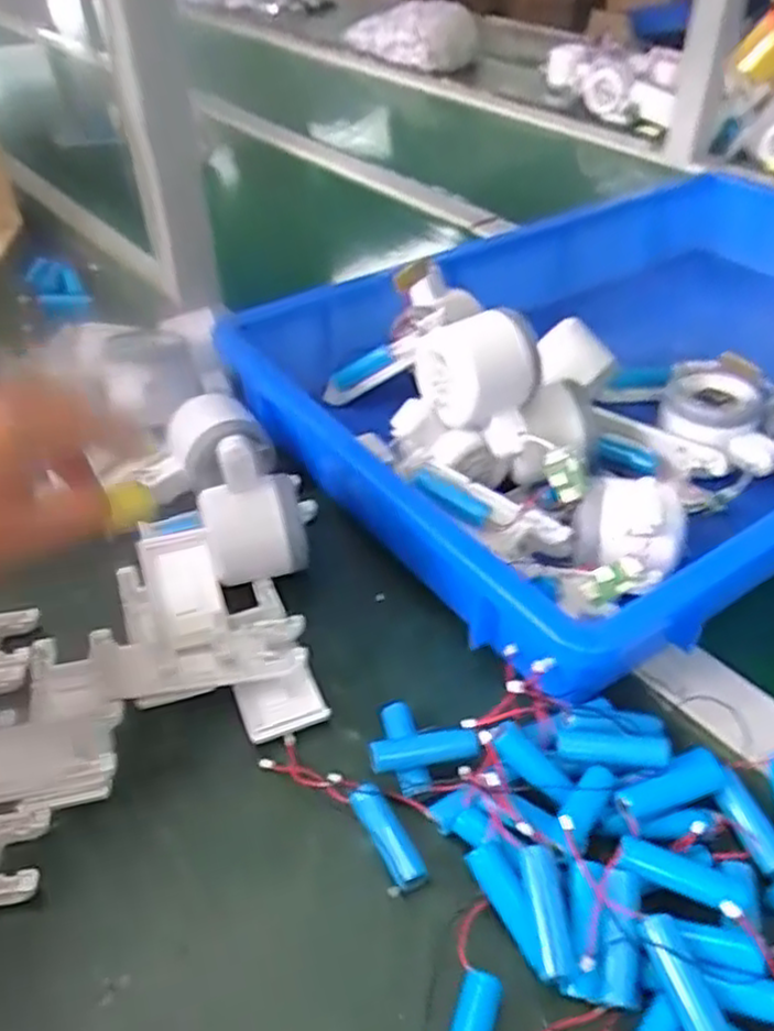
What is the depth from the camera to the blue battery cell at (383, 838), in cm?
35.4
